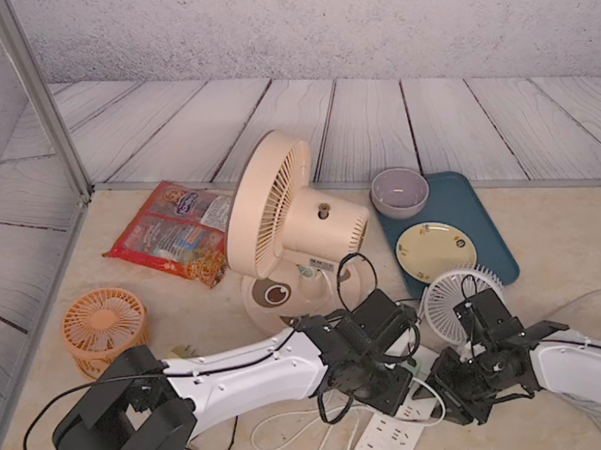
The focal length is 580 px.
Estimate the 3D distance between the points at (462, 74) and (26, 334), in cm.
93.9
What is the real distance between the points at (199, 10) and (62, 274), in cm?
57.7
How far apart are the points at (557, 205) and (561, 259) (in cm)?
14.8
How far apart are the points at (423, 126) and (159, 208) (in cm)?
56.0
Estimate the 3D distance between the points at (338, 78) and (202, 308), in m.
0.49
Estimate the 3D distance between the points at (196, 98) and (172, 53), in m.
0.10
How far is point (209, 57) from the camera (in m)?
1.05
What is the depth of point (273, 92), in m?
1.10
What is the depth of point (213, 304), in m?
1.05
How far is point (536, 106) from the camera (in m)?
1.13
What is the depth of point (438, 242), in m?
1.12
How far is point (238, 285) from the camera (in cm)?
105.1
